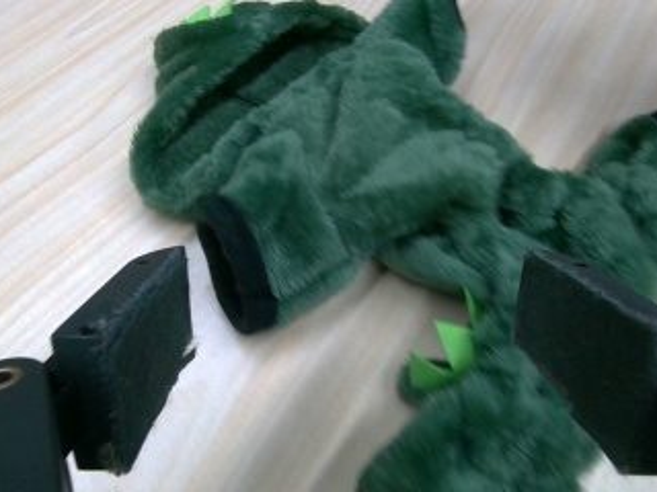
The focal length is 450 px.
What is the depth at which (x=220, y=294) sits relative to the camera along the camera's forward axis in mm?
167

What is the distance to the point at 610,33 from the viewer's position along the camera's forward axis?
11.34 inches

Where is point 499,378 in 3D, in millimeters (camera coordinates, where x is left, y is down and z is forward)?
(-53, 41, 139)

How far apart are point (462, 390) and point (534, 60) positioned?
22.1cm

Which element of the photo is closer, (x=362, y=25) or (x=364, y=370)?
(x=364, y=370)

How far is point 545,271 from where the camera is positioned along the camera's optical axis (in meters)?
0.089

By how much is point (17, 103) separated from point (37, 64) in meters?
0.029

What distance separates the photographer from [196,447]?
152mm

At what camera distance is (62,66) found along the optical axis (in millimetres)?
232

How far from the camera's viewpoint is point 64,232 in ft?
0.608

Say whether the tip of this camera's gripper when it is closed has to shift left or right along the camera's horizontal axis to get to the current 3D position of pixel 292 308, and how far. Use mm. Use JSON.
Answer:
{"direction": "left", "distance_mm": 19}

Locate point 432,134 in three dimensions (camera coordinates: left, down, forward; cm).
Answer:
(-3.9, -4.2, 17.0)

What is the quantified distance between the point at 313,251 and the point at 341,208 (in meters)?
0.018

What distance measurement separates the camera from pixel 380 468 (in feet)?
0.428

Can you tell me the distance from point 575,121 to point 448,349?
17.0 cm

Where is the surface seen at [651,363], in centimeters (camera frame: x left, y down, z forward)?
(-4.7, 1.7, 6.5)

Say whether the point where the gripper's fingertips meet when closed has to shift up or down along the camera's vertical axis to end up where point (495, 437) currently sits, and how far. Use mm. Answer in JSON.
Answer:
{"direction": "down", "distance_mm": 51}

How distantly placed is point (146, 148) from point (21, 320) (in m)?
0.083

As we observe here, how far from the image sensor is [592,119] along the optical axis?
0.817 ft

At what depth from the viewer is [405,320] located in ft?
0.595

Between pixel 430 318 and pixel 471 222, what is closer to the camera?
pixel 471 222

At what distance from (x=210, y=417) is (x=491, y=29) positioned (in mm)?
272

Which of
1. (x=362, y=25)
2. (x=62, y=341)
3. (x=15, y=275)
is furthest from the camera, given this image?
(x=362, y=25)

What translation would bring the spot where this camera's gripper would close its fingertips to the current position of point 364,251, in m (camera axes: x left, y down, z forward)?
(-0.007, -0.006, 0.053)

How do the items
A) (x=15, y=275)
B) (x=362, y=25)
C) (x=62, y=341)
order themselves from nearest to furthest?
1. (x=62, y=341)
2. (x=15, y=275)
3. (x=362, y=25)

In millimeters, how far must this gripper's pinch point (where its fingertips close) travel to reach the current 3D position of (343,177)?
57

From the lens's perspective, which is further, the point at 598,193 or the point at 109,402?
the point at 598,193
